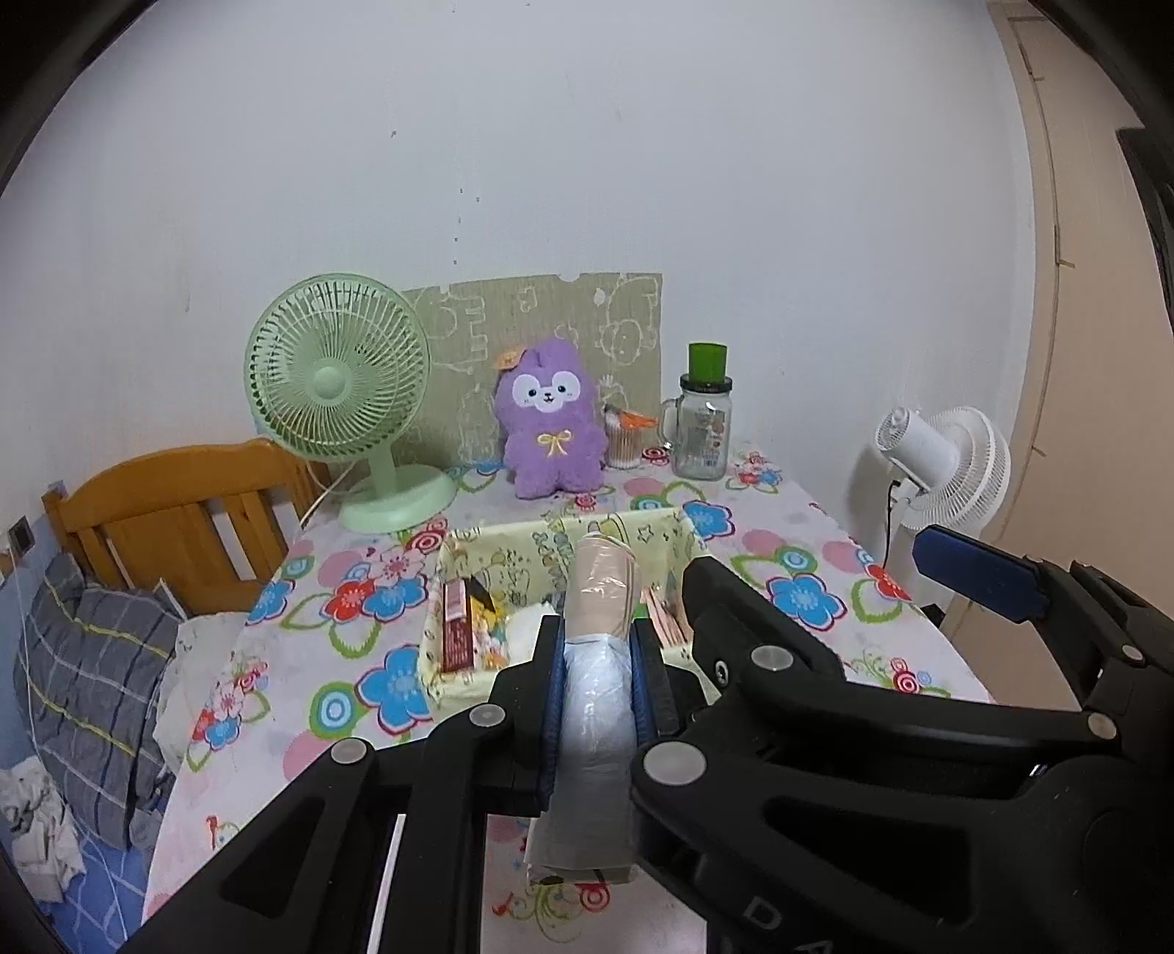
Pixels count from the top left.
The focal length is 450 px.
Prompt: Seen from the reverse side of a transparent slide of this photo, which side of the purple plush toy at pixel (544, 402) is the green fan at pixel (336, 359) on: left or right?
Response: right

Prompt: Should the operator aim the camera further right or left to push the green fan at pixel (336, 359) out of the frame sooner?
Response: right

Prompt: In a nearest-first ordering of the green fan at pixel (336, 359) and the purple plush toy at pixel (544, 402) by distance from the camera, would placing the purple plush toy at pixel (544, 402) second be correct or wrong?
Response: correct

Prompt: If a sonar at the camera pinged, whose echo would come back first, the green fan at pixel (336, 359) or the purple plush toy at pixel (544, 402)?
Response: the green fan

